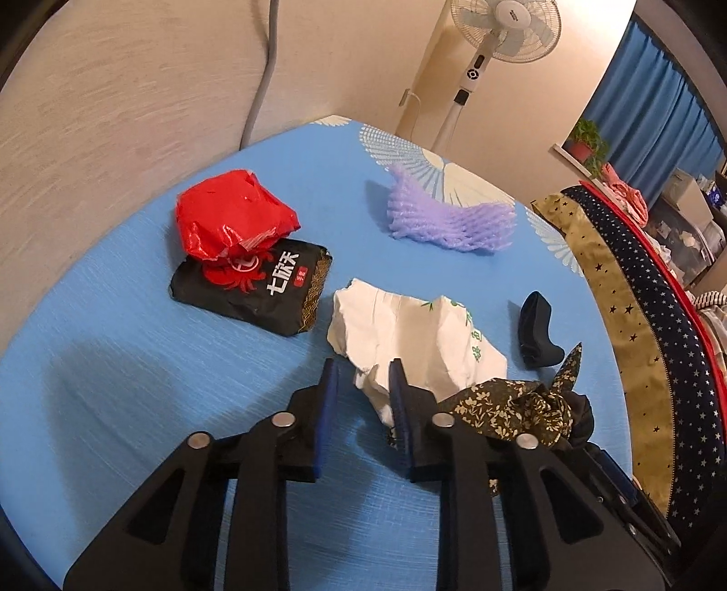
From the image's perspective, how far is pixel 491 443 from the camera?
0.070 m

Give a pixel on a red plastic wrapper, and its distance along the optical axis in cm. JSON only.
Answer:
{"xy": [231, 217], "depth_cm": 13.5}

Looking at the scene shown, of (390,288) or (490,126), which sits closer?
(390,288)

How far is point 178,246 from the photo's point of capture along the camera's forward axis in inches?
5.61

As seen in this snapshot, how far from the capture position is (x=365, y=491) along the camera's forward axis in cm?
10.2

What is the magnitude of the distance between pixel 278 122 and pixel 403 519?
0.363m

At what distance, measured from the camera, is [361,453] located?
0.113m

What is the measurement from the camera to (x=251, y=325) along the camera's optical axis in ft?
0.446

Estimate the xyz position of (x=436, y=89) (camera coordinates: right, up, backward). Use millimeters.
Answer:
(347, 989, -1032)

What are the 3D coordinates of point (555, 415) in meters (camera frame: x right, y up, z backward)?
(0.104, -0.064, -0.117)

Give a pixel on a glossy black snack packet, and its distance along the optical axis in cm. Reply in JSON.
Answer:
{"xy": [253, 290], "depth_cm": 14.3}

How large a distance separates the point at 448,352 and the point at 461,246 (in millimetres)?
140

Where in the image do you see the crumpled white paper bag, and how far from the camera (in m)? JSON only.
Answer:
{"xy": [410, 336], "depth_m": 0.149}

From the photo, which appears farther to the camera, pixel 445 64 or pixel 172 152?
pixel 445 64

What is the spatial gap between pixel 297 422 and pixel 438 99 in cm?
144.8

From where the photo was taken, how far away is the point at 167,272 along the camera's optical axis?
0.427 feet

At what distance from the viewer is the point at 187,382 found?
0.343ft

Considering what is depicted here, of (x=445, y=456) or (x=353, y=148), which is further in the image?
(x=353, y=148)

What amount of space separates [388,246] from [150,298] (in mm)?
168

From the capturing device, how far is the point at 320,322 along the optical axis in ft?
0.498

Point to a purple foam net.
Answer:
(450, 223)
